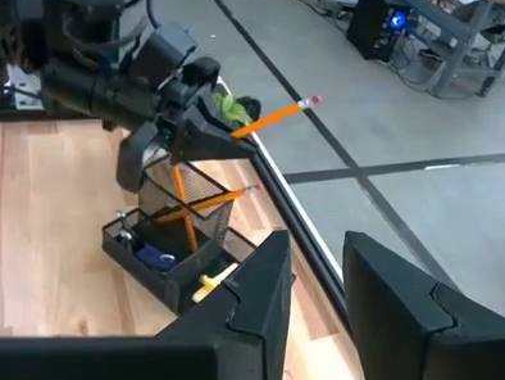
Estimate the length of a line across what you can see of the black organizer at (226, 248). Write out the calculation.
Real size ≈ 14.1 cm
Edges: (137, 279), (221, 185)
Size in the image = √((221 - 137)² + (279 - 185)²) = 126 px
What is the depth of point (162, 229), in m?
0.503
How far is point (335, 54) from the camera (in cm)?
341.2
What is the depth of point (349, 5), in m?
4.068
